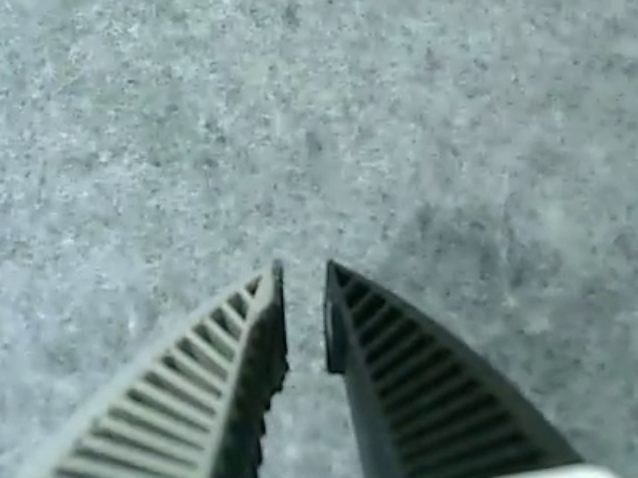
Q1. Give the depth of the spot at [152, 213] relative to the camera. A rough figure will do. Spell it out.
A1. sixteen centimetres

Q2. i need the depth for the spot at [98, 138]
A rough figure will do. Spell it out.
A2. seventeen centimetres

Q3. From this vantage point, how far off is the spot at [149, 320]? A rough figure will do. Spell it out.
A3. sixteen centimetres

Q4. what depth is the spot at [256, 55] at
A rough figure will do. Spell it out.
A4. seventeen centimetres

